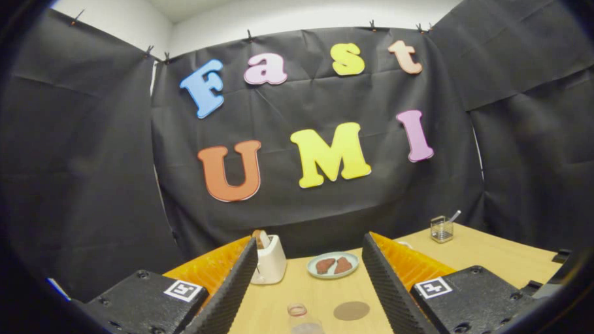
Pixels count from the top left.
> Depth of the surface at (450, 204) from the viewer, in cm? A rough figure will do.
96
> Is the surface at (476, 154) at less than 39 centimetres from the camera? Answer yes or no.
no
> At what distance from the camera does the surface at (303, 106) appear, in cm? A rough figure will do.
104
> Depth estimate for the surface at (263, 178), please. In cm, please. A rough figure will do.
99
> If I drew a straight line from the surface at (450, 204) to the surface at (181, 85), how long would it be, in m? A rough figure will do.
1.76
